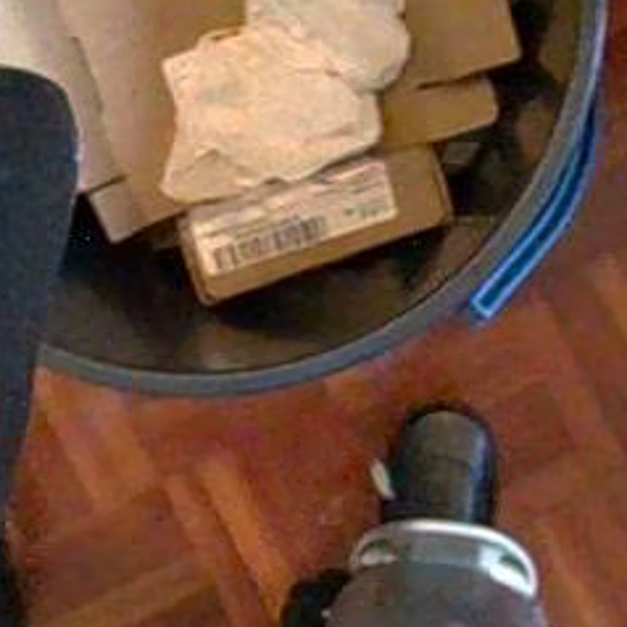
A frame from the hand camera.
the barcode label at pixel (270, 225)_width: 3.1 centimetres.
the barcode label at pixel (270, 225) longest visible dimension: 9.3 centimetres.
